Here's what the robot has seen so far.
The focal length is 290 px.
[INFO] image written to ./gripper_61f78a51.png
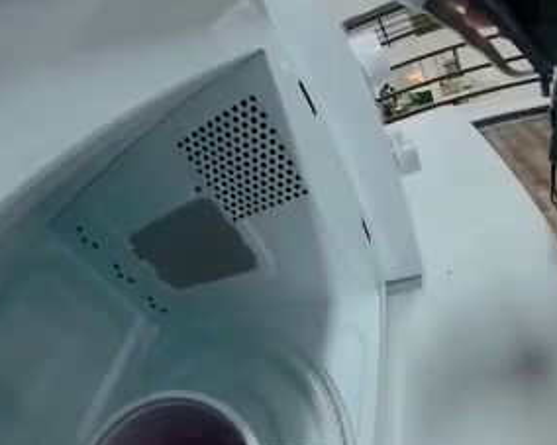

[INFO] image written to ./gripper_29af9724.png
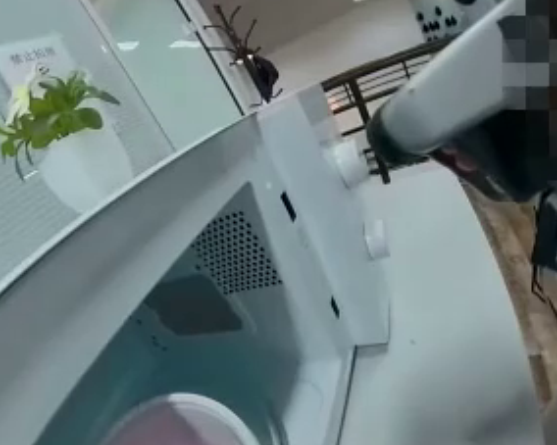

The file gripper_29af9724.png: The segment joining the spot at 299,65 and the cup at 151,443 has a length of 3.30 m.
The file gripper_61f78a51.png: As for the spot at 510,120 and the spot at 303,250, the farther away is the spot at 510,120.
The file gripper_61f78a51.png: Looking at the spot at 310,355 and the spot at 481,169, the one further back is the spot at 481,169.
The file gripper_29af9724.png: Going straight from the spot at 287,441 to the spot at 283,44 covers 3.29 m.
